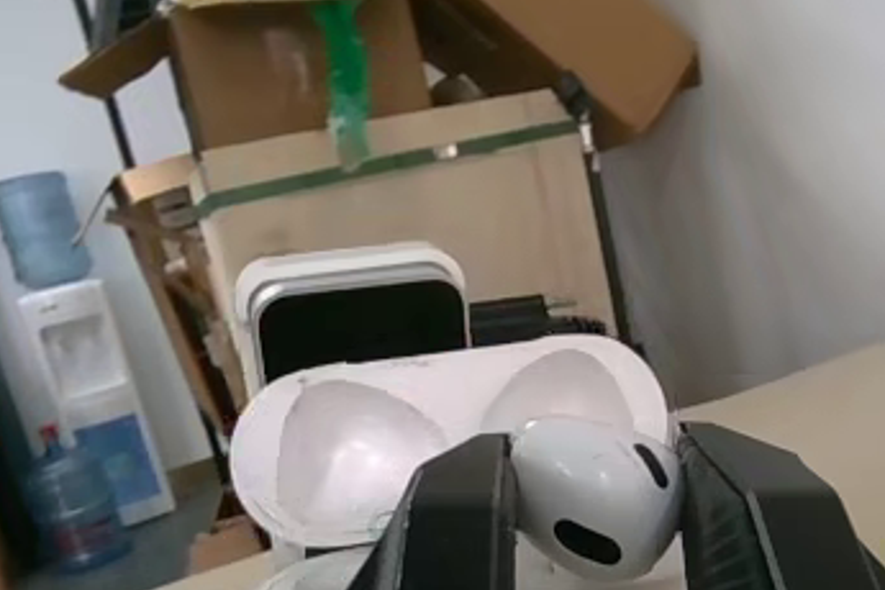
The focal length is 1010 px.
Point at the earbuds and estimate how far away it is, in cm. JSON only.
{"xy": [591, 501], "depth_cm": 9.4}
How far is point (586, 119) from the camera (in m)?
1.096
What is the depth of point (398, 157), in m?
1.020
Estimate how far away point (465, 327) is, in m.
0.224
